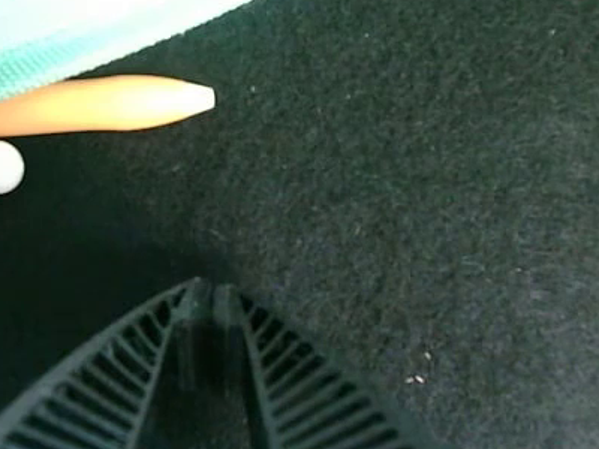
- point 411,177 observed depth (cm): 15.6
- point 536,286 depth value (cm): 15.4
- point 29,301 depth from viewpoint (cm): 14.8
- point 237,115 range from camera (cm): 15.6
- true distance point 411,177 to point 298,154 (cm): 2.6
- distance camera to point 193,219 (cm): 15.2
